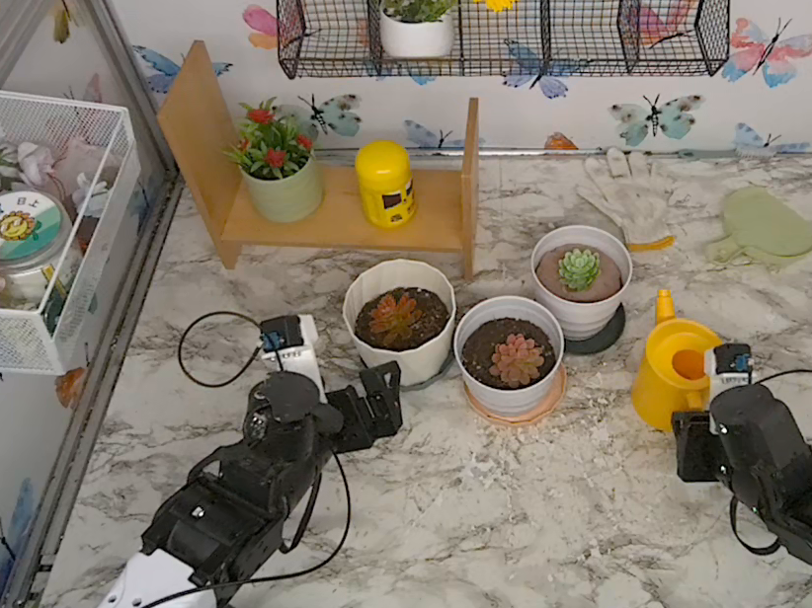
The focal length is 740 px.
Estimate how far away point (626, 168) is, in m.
1.216
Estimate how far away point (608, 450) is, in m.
0.921
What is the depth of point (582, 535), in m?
0.855
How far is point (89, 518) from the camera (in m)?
0.867
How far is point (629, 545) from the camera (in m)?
0.850
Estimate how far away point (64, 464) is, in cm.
95.7
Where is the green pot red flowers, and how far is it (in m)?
(283, 181), 0.974 m
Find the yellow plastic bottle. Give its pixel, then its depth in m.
(385, 178), 0.983 m
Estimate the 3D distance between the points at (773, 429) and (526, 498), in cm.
33.9
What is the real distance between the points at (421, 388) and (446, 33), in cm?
45.4
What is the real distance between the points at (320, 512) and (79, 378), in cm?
41.7
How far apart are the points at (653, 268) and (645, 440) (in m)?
0.272
